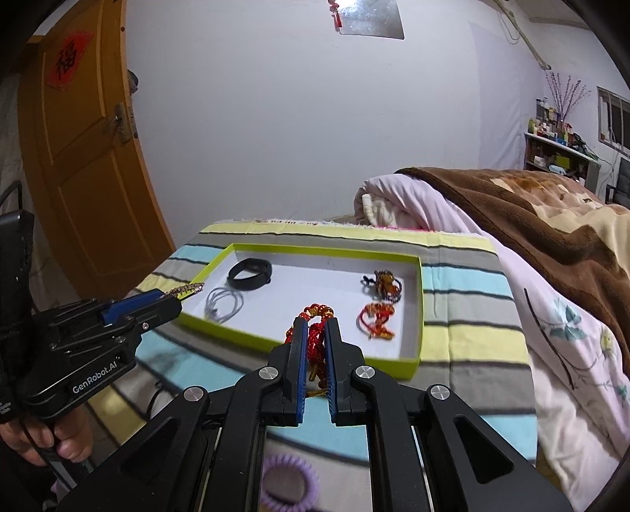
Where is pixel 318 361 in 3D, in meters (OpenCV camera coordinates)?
(0.002, 0.045, 0.108)

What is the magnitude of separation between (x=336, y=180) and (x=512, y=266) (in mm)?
1121

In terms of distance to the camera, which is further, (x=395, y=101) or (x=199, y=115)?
(x=395, y=101)

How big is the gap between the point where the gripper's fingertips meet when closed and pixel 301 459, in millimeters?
112

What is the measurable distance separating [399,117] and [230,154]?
3.161ft

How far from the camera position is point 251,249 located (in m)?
0.36

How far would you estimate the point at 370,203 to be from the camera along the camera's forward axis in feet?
2.19

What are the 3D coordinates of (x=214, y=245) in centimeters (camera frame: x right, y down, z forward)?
(-19.1, -3.7, 44.0)

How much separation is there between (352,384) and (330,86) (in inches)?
52.78

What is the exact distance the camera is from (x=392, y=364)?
176 millimetres

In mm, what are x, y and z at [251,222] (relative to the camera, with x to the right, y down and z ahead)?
(-130, -88, 493)

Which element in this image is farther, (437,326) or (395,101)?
(395,101)

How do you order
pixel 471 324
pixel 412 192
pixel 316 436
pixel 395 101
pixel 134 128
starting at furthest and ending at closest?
pixel 395 101 → pixel 134 128 → pixel 412 192 → pixel 471 324 → pixel 316 436

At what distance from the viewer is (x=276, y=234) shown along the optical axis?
0.44 m

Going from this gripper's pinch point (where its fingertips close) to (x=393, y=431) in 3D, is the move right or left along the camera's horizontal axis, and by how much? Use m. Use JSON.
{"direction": "right", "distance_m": 0.019}

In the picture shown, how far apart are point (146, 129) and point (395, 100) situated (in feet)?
4.57

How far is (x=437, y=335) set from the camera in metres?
0.22

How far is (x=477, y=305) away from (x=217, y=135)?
1.29 meters

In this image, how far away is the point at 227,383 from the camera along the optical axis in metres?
0.21

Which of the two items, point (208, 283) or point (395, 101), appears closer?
point (208, 283)

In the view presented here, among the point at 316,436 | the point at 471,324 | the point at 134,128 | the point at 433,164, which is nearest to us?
the point at 316,436

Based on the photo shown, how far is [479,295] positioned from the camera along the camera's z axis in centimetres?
24.3

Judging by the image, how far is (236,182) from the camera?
122.2cm

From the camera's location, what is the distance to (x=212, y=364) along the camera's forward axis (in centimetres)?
22.6

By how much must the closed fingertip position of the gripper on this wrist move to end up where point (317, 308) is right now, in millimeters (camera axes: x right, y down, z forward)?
(2, -11, 11)

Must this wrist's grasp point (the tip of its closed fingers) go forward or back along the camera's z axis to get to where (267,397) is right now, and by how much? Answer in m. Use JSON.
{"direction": "back", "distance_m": 0.062}

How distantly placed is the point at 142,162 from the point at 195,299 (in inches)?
33.30
